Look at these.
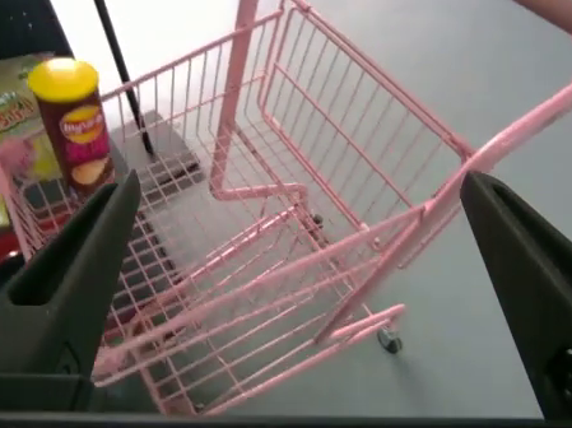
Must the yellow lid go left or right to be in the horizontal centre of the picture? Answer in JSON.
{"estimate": "right"}
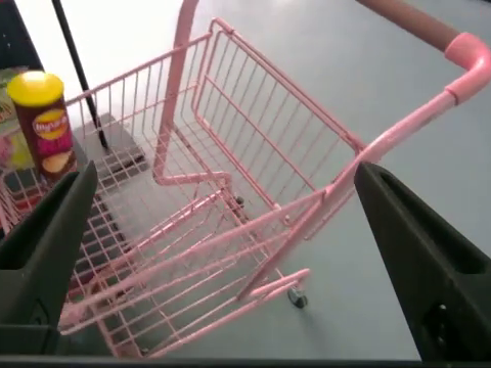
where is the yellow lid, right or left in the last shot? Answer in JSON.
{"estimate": "left"}
